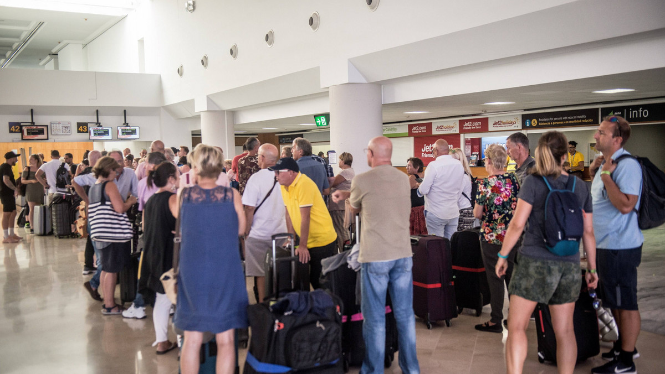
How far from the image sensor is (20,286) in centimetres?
646

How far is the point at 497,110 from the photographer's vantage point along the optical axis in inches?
506

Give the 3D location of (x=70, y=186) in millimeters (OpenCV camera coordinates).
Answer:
(-5391, -6, 10352)

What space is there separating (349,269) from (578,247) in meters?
1.52

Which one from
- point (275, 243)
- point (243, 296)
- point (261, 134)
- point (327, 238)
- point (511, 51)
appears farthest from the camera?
point (261, 134)

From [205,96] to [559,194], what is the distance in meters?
11.7

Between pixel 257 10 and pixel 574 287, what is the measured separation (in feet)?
30.5

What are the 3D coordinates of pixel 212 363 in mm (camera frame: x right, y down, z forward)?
(-755, 1115, 3172)

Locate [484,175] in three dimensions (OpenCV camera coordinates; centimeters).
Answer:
(421, -31, 1393)

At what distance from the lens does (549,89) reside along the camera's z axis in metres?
8.30

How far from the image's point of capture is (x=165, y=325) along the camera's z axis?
13.4 feet

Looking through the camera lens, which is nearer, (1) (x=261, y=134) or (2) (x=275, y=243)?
(2) (x=275, y=243)

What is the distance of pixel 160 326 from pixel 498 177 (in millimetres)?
2973

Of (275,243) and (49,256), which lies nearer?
(275,243)

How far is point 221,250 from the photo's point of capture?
2818mm

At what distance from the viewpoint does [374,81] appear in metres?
8.58

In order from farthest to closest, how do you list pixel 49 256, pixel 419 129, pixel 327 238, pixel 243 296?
pixel 419 129, pixel 49 256, pixel 327 238, pixel 243 296

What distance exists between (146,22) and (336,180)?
1295cm

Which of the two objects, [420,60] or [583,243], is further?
[420,60]

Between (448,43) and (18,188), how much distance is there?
31.7 ft

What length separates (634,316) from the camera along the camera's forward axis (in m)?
3.38

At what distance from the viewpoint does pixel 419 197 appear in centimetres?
622

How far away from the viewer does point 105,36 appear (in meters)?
20.2
